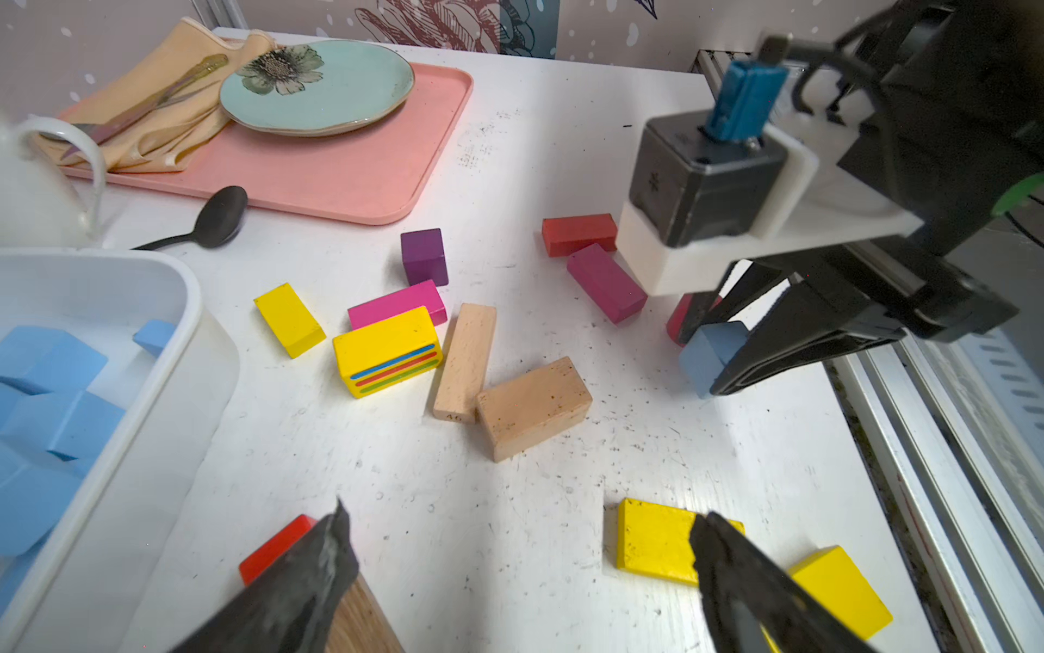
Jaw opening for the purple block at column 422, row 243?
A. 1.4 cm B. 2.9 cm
B
